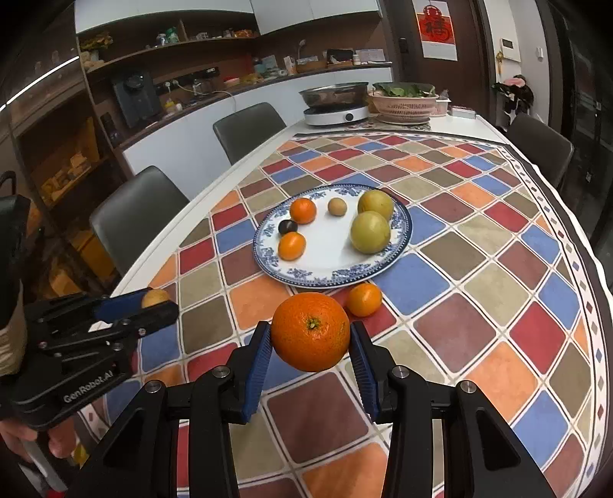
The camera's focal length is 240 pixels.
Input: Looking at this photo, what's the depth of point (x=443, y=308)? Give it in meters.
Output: The depth is 0.209 meters.
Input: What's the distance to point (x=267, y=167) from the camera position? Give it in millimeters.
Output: I'd estimate 567 millimeters.
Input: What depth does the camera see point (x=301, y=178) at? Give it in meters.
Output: Its depth is about 0.473 meters.
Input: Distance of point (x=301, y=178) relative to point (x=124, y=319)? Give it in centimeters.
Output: Straight line: 43.2 centimeters.
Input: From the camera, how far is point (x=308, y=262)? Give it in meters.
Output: The depth is 0.288 meters.
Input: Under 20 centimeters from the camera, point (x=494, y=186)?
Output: no
